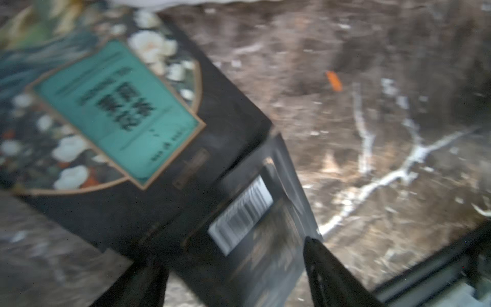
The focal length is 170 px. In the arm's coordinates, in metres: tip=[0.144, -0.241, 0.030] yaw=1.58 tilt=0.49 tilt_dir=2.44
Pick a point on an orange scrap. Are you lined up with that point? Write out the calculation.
Orange scrap: at (334, 80)
Spot straight below the gripper: (232, 228)
Gap right in the picture ~ 0.077 m
Gap up in the picture ~ 0.093 m
Picture right, in the arm's axes = (cos(yaw), sin(yaw)) = (cos(1.58), sin(1.58)) = (-0.009, 1.000)
Picture up, in the arm's axes = (-sin(yaw), cos(yaw)) = (-1.000, -0.009)
Move = gap right * picture right + gap up * picture up = 0.077 * (-0.009, 1.000) + 0.093 * (-1.000, -0.009) = (-0.094, 0.076) m
Target = tip + move = (0.144, -0.241) + (-0.094, 0.076) = (0.050, -0.165) m
Distance to move = sqrt((-0.094)**2 + 0.076**2) = 0.121 m
Lined up (within 0.02 m)? 0.121 >= 0.02, so no
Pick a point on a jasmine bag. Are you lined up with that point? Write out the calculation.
Jasmine bag: at (119, 111)
Spot straight below the gripper: (232, 228)
Gap right in the picture ~ -0.050 m
Gap up in the picture ~ 0.066 m
Picture right, in the arm's axes = (cos(yaw), sin(yaw)) = (cos(1.58), sin(1.58)) = (-0.009, 1.000)
Picture up, in the arm's axes = (-sin(yaw), cos(yaw)) = (-1.000, -0.009)
Move = gap right * picture right + gap up * picture up = -0.050 * (-0.009, 1.000) + 0.066 * (-1.000, -0.009) = (-0.066, -0.051) m
Target = tip + move = (0.144, -0.241) + (-0.066, -0.051) = (0.078, -0.292) m
Distance to move = sqrt((-0.066)**2 + (-0.051)**2) = 0.083 m
Lined up (within 0.02 m)? 0.083 >= 0.02, so no
